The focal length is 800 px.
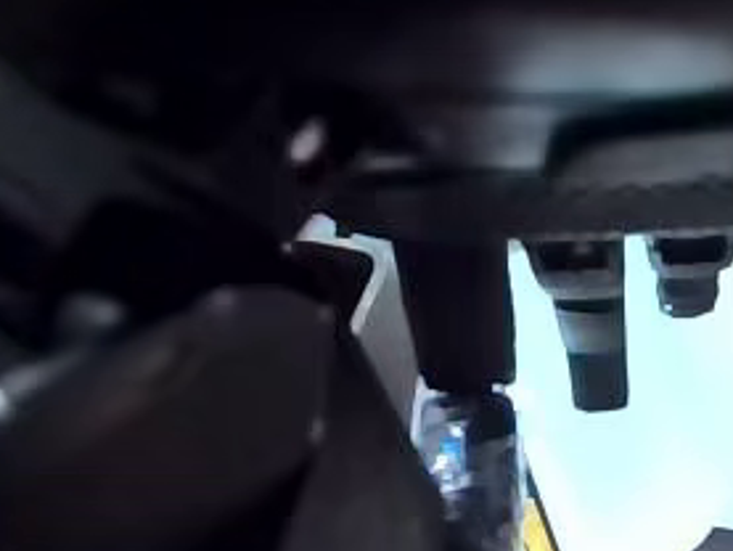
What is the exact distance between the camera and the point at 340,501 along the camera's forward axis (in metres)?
0.070

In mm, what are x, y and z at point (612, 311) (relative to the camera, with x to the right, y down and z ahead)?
(40, 5, 128)

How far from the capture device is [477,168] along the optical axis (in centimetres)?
6.8

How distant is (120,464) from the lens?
0.057 meters

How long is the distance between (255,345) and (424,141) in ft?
0.067

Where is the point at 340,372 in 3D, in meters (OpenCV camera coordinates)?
(-0.002, 0.009, 0.074)

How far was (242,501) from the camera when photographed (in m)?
0.064

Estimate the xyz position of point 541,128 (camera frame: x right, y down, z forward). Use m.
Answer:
(0.013, -0.011, 0.061)

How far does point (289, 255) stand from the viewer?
7.1cm

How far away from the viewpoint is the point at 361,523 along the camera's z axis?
2.79 inches

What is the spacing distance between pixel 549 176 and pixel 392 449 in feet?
0.098

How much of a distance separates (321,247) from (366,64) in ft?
0.162

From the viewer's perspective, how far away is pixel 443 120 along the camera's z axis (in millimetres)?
61

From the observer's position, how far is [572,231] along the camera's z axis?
0.247 ft

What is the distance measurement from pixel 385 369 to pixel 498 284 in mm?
22

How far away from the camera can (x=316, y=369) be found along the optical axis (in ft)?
0.230

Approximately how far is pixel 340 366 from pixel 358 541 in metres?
0.016
